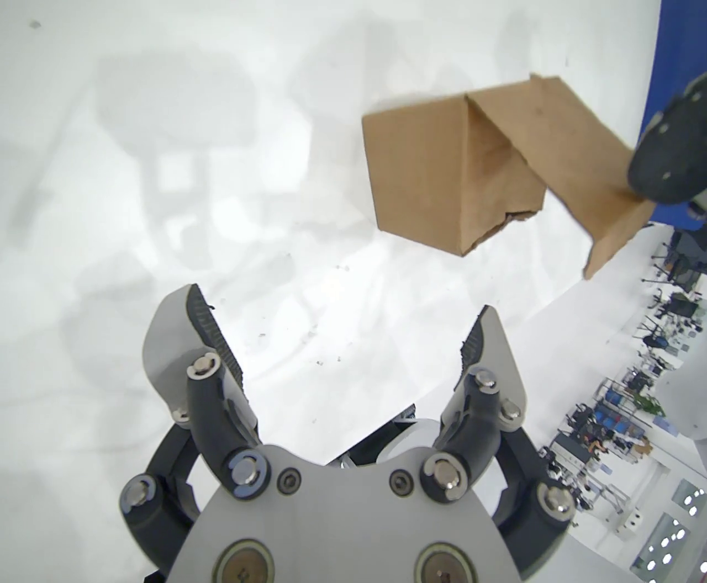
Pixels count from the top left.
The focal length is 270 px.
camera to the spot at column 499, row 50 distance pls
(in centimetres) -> 20.1
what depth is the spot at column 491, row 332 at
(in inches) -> 4.0
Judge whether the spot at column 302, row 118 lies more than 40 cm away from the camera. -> No
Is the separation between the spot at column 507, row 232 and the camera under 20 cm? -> No
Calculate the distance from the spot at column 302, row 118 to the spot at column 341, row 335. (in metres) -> 0.167
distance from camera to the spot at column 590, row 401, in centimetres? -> 573.5
